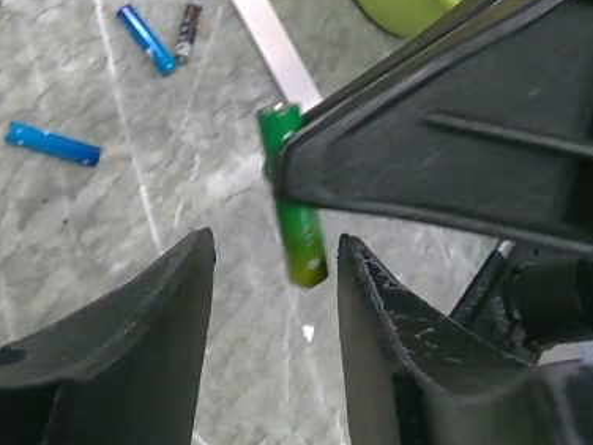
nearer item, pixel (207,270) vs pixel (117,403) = pixel (117,403)
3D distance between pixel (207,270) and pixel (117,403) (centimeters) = 6.6
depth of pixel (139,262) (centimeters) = 31.1
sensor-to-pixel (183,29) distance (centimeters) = 35.4
